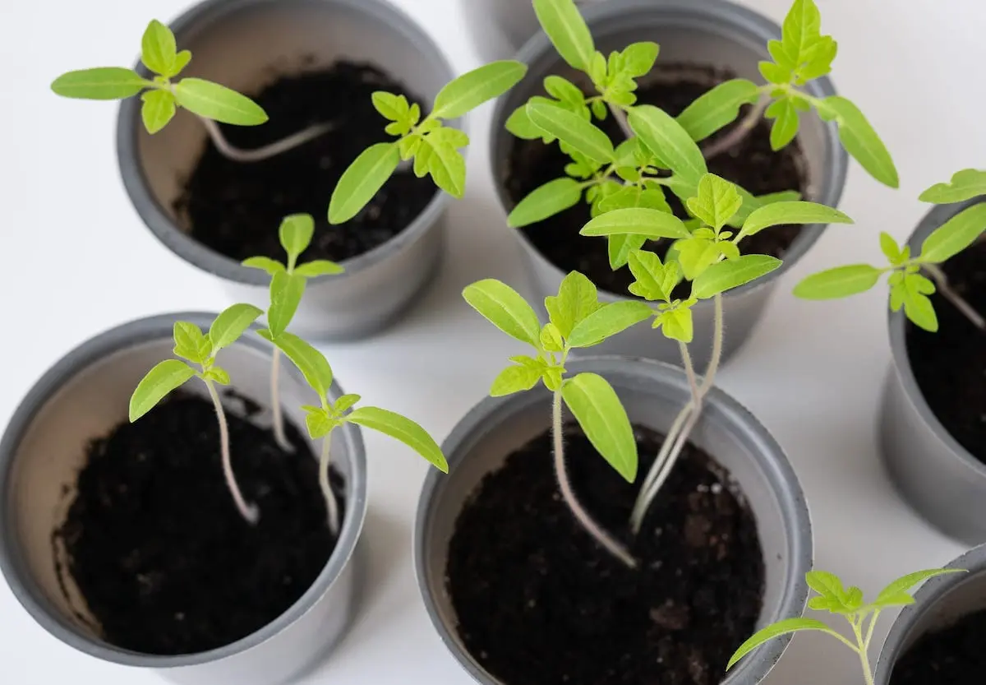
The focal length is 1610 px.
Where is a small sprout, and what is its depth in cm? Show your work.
Location: (207, 373)
Opposite edges: (193, 324), (248, 521)
Size in pixels = √((248 - 193)² + (521 - 324)²) = 205 px
Actual size ≈ 4.4 cm
Depth = focal length × actual size / size in pixels = 1610 × 4.4 / 205 = 34.6 cm
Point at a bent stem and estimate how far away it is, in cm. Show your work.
Location: (571, 492)
Opposite edges: (555, 392), (630, 567)
Size in pixels = √((630 - 555)² + (567 - 392)²) = 190 px
Actual size ≈ 4.5 cm
Depth = focal length × actual size / size in pixels = 1610 × 4.5 / 190 = 38.1 cm
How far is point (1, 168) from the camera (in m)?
0.485
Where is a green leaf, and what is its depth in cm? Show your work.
Location: (790, 216)
Opposite edges: (744, 222), (850, 218)
Size in pixels = √((850 - 744)² + (222 - 218)²) = 106 px
Actual size ≈ 2.1 cm
Depth = focal length × actual size / size in pixels = 1610 × 2.1 / 106 = 31.9 cm
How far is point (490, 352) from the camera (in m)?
0.454
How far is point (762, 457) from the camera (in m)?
0.376
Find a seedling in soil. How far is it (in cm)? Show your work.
Location: (177, 94)
Opposite edges: (65, 73), (307, 141)
Size in pixels = √((307 - 65)² + (141 - 73)²) = 251 px
Actual size ≈ 5.9 cm
Depth = focal length × actual size / size in pixels = 1610 × 5.9 / 251 = 37.8 cm
